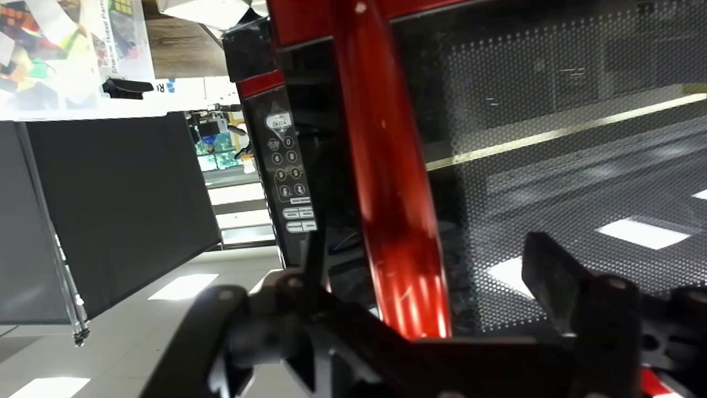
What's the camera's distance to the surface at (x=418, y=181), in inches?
5.7
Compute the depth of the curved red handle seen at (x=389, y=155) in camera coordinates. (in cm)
14.2
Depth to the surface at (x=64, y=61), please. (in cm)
81.5
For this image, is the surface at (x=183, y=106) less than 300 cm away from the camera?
yes
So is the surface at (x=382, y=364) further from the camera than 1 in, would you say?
yes
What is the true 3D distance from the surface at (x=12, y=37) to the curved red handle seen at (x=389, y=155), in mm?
980
